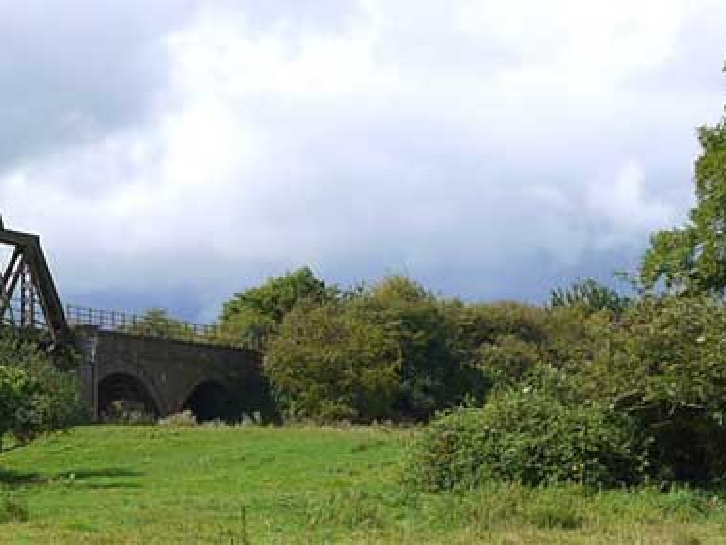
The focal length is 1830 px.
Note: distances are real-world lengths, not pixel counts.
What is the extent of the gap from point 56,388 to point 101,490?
194 inches

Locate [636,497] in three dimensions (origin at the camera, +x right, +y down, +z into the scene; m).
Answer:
(3.86, 3.19, 26.06)

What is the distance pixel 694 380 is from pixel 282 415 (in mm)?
52328

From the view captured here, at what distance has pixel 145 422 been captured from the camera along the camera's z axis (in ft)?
226

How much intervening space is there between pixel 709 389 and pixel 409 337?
5099cm

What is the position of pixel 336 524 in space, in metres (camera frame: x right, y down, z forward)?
(-0.34, 3.12, 22.62)

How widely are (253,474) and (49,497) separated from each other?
21.2 ft

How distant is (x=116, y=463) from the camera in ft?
142

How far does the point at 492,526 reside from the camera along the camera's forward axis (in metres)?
22.5

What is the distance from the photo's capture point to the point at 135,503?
90.2 feet

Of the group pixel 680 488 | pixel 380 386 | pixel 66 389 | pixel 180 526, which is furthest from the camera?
pixel 380 386

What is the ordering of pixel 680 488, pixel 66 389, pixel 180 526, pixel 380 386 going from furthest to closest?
pixel 380 386 > pixel 66 389 > pixel 680 488 > pixel 180 526

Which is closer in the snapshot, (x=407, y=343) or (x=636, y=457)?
(x=636, y=457)

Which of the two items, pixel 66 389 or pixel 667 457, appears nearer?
pixel 667 457

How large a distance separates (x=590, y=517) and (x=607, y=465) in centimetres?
529

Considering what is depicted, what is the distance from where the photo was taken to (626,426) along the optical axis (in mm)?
28967

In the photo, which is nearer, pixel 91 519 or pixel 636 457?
pixel 91 519

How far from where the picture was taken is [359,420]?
75767 millimetres

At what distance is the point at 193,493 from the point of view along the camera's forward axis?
3085cm

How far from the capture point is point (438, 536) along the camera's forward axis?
69.3 feet

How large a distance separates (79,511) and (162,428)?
33.7 m

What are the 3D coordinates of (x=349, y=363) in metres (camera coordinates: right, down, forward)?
(-0.57, 3.73, 75.25)

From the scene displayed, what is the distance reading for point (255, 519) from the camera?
2340cm
